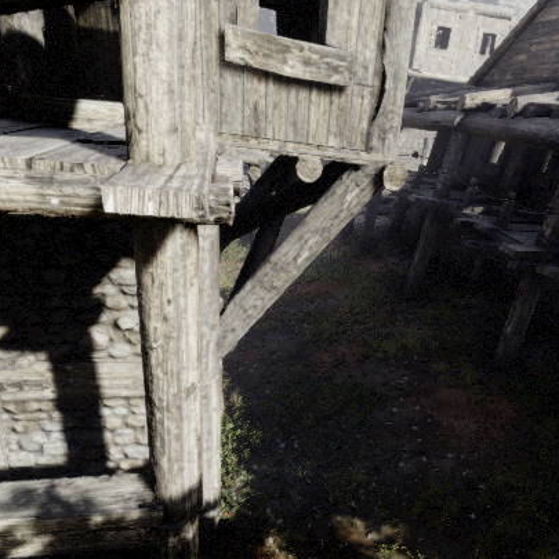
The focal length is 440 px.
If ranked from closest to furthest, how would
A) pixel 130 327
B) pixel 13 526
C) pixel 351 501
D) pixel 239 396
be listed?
pixel 13 526, pixel 130 327, pixel 351 501, pixel 239 396

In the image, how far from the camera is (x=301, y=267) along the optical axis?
554 cm

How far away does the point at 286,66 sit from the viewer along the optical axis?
4.70 metres

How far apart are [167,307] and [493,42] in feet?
80.2

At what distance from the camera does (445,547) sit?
240 inches

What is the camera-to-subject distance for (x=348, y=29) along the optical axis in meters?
4.68

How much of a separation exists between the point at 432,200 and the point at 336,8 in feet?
26.3

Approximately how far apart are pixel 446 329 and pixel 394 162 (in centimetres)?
727

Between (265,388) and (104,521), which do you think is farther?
(265,388)

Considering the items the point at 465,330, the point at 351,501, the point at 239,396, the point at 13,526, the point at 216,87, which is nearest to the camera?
the point at 13,526

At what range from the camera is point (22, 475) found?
5966 millimetres

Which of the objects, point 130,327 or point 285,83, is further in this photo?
point 130,327

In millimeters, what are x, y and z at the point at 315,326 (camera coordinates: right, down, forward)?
(1017, 1328, 12103)

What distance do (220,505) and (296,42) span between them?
6.47 metres

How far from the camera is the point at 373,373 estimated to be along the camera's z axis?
32.4ft

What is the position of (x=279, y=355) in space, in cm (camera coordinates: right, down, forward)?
(2, 200, 1139)

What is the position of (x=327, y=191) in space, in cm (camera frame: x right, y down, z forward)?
(60, -105, 540)

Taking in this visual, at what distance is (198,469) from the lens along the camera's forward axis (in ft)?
12.2

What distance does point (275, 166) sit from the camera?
9.61 m

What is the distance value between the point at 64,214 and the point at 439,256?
14.9 m

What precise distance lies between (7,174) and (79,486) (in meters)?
2.62

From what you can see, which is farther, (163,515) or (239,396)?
(239,396)

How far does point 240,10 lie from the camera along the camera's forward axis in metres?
4.50
